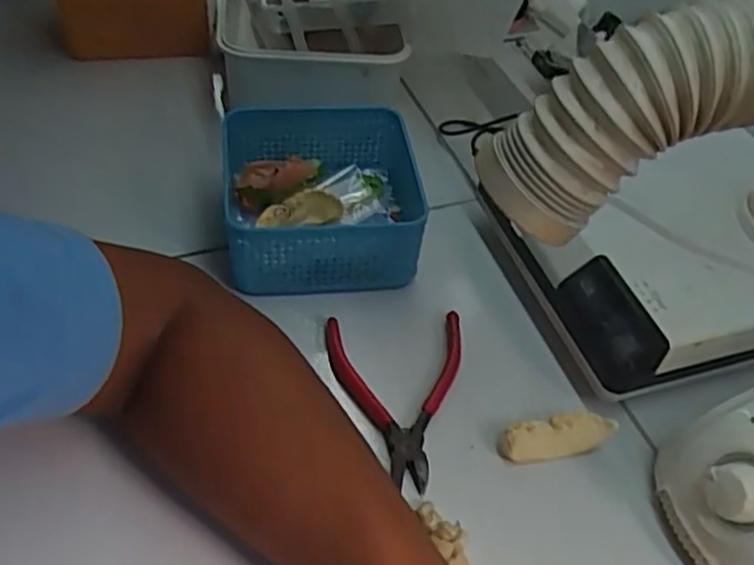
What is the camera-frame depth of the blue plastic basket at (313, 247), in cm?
51.1
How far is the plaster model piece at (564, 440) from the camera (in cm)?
42.4
